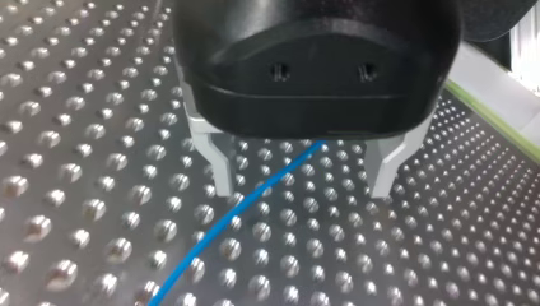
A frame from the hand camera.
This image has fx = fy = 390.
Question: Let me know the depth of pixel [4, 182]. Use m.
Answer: Approximately 0.142 m.

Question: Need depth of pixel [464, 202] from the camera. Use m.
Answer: 0.291 m, roughly.

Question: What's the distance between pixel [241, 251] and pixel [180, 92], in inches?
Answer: approx 4.4 in

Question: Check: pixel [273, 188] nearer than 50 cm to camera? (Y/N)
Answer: Y

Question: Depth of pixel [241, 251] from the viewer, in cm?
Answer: Maybe 16.8 cm.

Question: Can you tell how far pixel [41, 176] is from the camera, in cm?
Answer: That's 15.0 cm.

